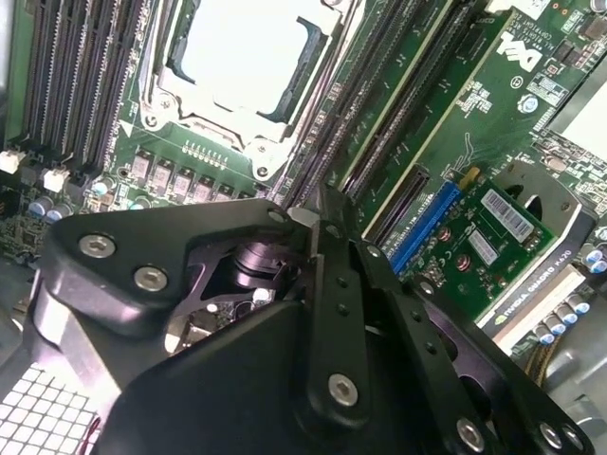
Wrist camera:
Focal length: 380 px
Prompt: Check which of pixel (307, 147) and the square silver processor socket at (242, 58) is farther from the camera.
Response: pixel (307, 147)

